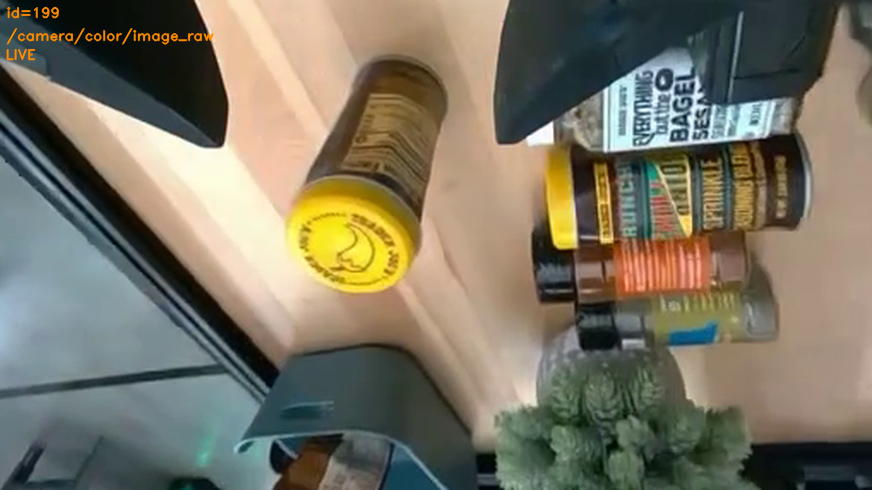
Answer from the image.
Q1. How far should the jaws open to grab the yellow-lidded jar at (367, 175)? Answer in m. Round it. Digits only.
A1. 0.05

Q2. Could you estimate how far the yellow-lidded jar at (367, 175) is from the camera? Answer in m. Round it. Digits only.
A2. 0.20

